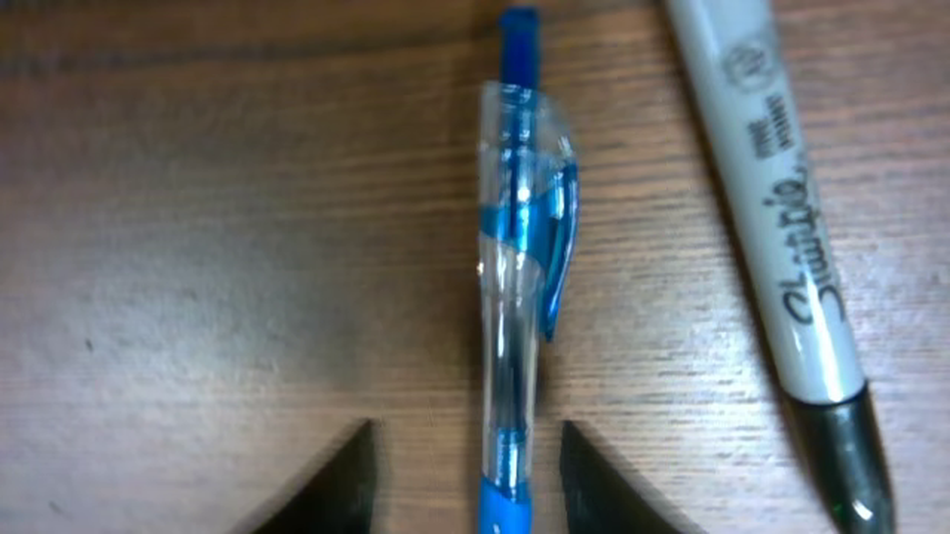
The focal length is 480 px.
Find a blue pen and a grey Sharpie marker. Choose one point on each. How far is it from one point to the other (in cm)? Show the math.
Blue pen: at (526, 153), depth ≈ 7.5 cm
Grey Sharpie marker: at (728, 37), depth ≈ 6.3 cm
Gap across the image ≈ 2.8 cm
Depth gap = 7.5 - 6.3 = 1.2 cm
Total distance = sqrt(gap across the image^2 + depth gap^2) = sqrt(2.8^2 + 1.2^2) = 3.0 cm
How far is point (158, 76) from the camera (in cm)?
8.3
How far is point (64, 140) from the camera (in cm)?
9.0
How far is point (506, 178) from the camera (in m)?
0.08
